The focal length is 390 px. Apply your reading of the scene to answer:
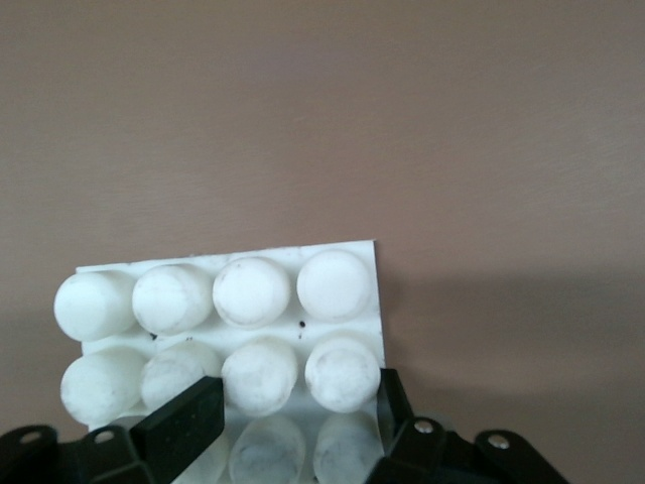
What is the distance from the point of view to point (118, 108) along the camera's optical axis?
6.81 inches

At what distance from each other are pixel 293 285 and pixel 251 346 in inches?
1.08

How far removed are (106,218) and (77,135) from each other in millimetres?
40

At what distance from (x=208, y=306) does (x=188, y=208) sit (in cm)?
4.6

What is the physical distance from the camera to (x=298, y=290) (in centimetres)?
14.1

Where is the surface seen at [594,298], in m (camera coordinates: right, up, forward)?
(0.105, -0.022, 0.150)

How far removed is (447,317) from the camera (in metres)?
0.156

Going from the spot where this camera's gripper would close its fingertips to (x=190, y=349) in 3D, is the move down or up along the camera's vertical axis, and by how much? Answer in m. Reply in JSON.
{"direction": "up", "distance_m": 0.019}

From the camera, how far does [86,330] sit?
0.470ft

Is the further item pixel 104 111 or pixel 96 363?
pixel 104 111

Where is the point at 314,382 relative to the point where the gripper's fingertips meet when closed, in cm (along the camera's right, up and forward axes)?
(0.7, 1.1, -2.7)

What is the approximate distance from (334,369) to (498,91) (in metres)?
0.126

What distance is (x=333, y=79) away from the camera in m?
0.163

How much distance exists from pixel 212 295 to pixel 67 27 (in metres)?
0.142

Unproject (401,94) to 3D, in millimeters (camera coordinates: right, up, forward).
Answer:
(31, 61, 160)

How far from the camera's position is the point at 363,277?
13.8 cm

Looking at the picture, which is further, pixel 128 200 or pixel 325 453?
pixel 128 200

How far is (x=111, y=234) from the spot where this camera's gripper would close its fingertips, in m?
0.106

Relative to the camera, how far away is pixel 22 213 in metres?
0.177

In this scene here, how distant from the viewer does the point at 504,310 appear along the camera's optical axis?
0.505 feet

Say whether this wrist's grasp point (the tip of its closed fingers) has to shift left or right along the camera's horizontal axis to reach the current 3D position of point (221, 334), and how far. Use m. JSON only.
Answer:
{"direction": "left", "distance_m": 0.030}

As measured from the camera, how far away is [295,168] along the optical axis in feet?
0.538

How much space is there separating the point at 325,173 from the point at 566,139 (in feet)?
0.317

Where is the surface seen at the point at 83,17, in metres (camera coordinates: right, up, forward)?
(-0.110, 0.103, 0.175)
